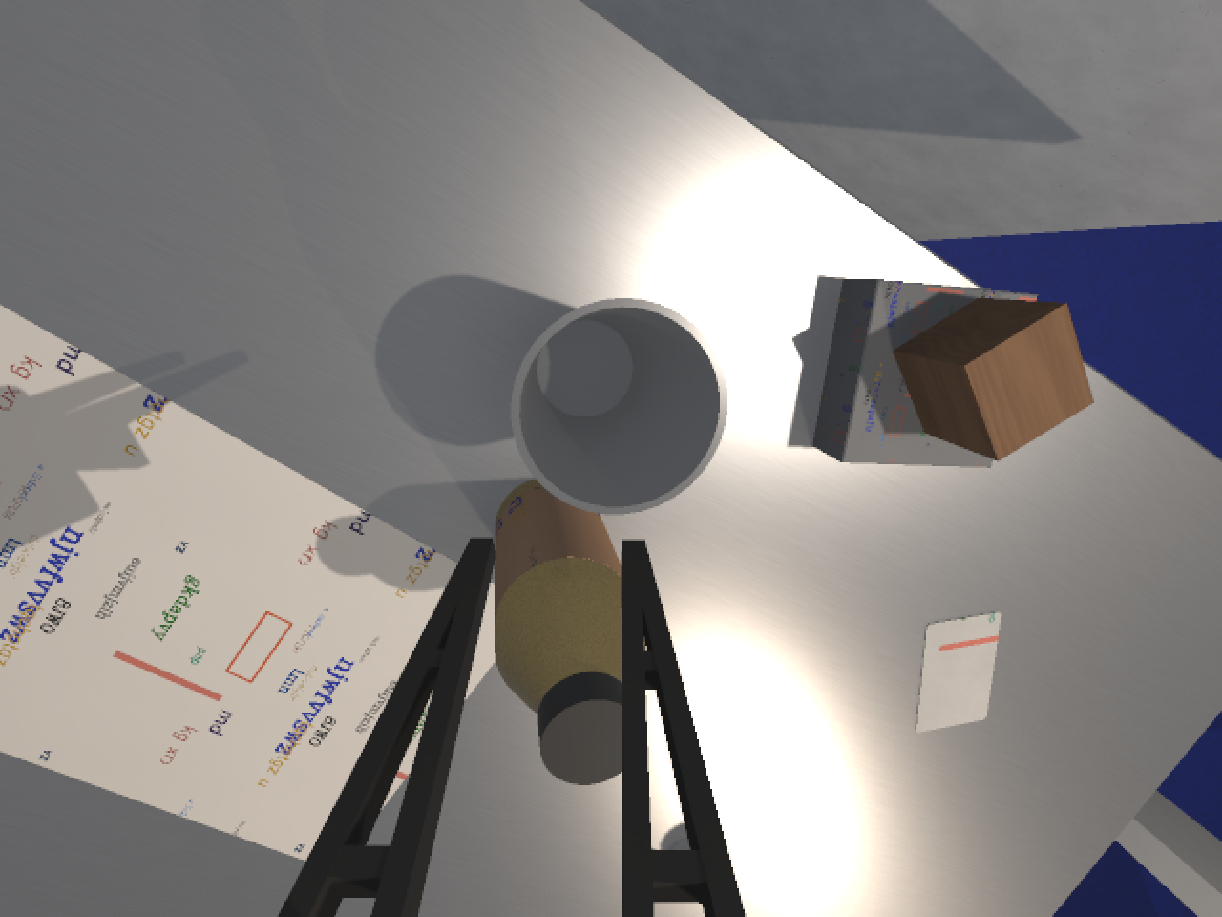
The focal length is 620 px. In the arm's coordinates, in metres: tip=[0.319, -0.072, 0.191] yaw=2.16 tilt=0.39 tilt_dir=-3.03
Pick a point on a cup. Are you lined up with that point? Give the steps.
Cup: at (619, 405)
Spot straight below the gripper: (525, 398)
Error right in the image ≈ 0.049 m
Error up in the image ≈ -0.020 m
Image right, in the arm's axes = (cos(yaw), sin(yaw)) = (cos(2.16), sin(2.16)) = (-0.556, 0.831)
Image up, in the arm's axes = (-sin(yaw), cos(yaw)) = (-0.831, -0.556)
Move = error right × image right + error up × image up = 0.049 × (-0.556, 0.831) + (-0.020) × (-0.831, -0.556) = (-0.011, 0.052) m
Goal = tip + move = (0.319, -0.072) + (-0.011, 0.052) = (0.308, -0.020) m
Distance to move = √((-0.011)² + 0.052²) = 0.053 m
Lined up (within 0.02 m)? 0.053 ≥ 0.02, so no
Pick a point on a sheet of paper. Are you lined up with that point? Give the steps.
Sheet of paper: at (191, 604)
Spot straight below the gripper: (525, 398)
Error right in the image ≈ -0.166 m
Error up in the image ≈ -0.117 m
Image right, in the arm's axes = (cos(yaw), sin(yaw)) = (cos(2.16), sin(2.16)) = (-0.556, 0.831)
Image up, in the arm's axes = (-sin(yaw), cos(yaw)) = (-0.831, -0.556)
Move = error right × image right + error up × image up = -0.166 × (-0.556, 0.831) + (-0.117) × (-0.831, -0.556) = (0.190, -0.073) m
Goal = tip + move = (0.319, -0.072) + (0.190, -0.073) = (0.509, -0.145) m
Distance to move = √(0.190² + (-0.073)²) = 0.204 m
Lined up (within 0.02 m)? 0.204 ≥ 0.02, so no
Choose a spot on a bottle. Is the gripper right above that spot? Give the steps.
Bottle: at (562, 629)
Spot straight below the gripper: (525, 398)
Error right in the image ≈ 0.008 m
Error up in the image ≈ -0.067 m
Image right, in the arm's axes = (cos(yaw), sin(yaw)) = (cos(2.16), sin(2.16)) = (-0.556, 0.831)
Image up, in the arm's axes = (-sin(yaw), cos(yaw)) = (-0.831, -0.556)
Move = error right × image right + error up × image up = 0.008 × (-0.556, 0.831) + (-0.067) × (-0.831, -0.556) = (0.051, 0.044) m
Goal = tip + move = (0.319, -0.072) + (0.051, 0.044) = (0.370, -0.028) m
Distance to move = √(0.051² + 0.044²) = 0.067 m
Lined up (within 0.02 m)? 0.067 ≥ 0.02, so no
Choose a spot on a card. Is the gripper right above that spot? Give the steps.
Card: at (957, 671)
Spot straight below the gripper: (525, 398)
Error right in the image ≈ 0.285 m
Error up in the image ≈ -0.209 m
Image right, in the arm's axes = (cos(yaw), sin(yaw)) = (cos(2.16), sin(2.16)) = (-0.556, 0.831)
Image up, in the arm's axes = (-sin(yaw), cos(yaw)) = (-0.831, -0.556)
Move = error right × image right + error up × image up = 0.285 × (-0.556, 0.831) + (-0.209) × (-0.831, -0.556) = (0.015, 0.353) m
Goal = tip + move = (0.319, -0.072) + (0.015, 0.353) = (0.334, 0.281) m
Distance to move = √(0.015² + 0.353²) = 0.353 m
Lined up (within 0.02 m)? 0.353 ≥ 0.02, so no
